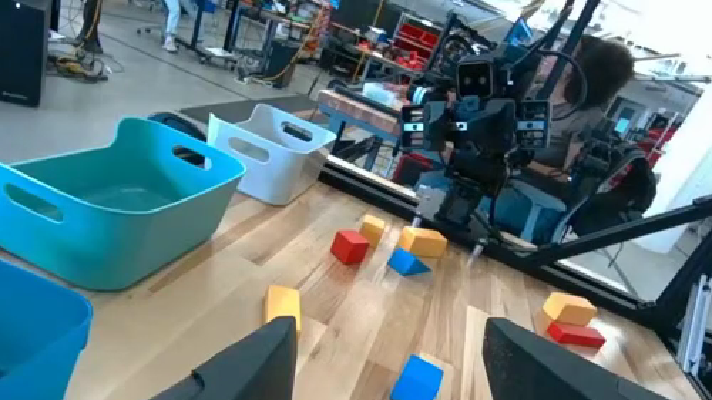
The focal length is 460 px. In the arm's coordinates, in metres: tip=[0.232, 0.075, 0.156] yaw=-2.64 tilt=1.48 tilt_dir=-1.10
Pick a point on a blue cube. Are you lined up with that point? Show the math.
Blue cube: at (415, 392)
Where the gripper would land, going straight down: below the picture
Offset right in the picture ≈ 0.093 m
Offset up in the picture ≈ 0.188 m
Picture right, in the arm's axes = (cos(yaw), sin(yaw)) = (cos(-2.64), sin(-2.64)) = (-0.877, -0.481)
Picture up, in the arm's axes = (-sin(yaw), cos(yaw)) = (0.481, -0.877)
Move = offset right × picture right + offset up × picture up = 0.093 × (-0.877, -0.481) + 0.188 × (0.481, -0.877) = (0.009, -0.210) m
Goal = tip + move = (0.232, 0.075) + (0.009, -0.210) = (0.241, -0.135) m
Length of the move = √(0.009² + (-0.210)²) = 0.210 m
Lined up (within 0.02 m)? 0.210 ≥ 0.02, so no
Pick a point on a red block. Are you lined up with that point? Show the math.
Red block: at (351, 244)
Where the gripper would land, going straight down: below the picture
Offset right in the picture ≈ 0.032 m
Offset up in the picture ≈ 0.397 m
Picture right, in the arm's axes = (cos(yaw), sin(yaw)) = (cos(-2.64), sin(-2.64)) = (-0.877, -0.481)
Picture up, in the arm's axes = (-sin(yaw), cos(yaw)) = (0.481, -0.877)
Move = offset right × picture right + offset up × picture up = 0.032 × (-0.877, -0.481) + 0.397 × (0.481, -0.877) = (0.163, -0.364) m
Goal = tip + move = (0.232, 0.075) + (0.163, -0.364) = (0.395, -0.289) m
Length of the move = √(0.163² + (-0.364)²) = 0.399 m
Lined up (within 0.02 m)? 0.399 ≥ 0.02, so no
